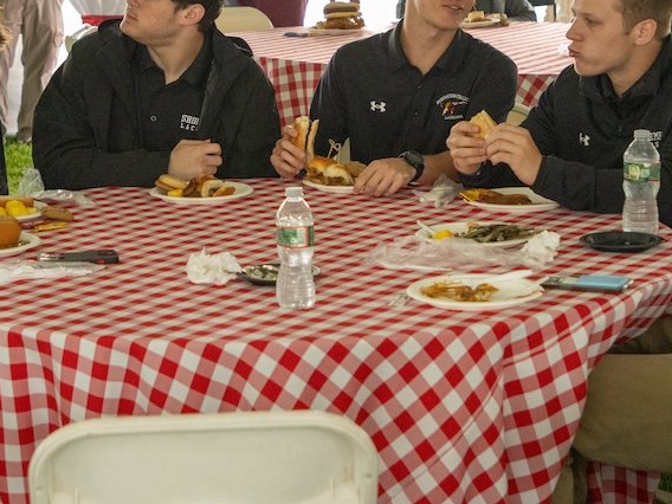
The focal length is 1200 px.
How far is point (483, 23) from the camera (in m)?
5.883
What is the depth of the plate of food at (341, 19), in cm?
576.6
